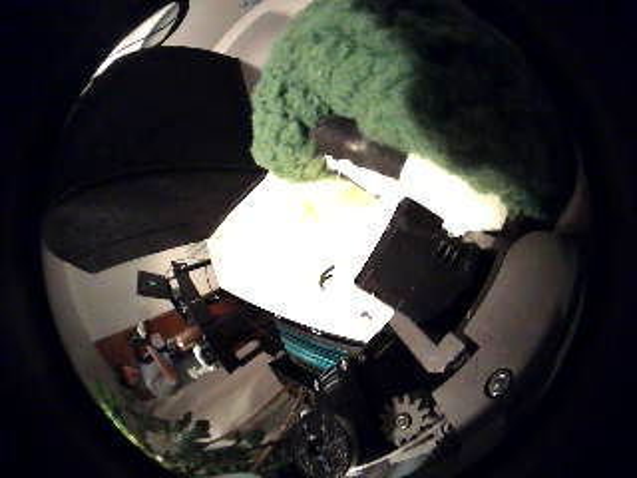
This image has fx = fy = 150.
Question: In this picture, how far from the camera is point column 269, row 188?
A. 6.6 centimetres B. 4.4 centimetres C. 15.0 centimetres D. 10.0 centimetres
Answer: C

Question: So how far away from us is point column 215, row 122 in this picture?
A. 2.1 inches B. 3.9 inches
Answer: B

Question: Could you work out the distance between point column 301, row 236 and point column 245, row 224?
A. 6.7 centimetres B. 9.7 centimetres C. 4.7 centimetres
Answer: B

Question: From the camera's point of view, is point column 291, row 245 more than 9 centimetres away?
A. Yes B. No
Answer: A

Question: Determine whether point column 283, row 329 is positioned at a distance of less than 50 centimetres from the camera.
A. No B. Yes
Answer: B

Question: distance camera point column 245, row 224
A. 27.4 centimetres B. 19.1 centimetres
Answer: B

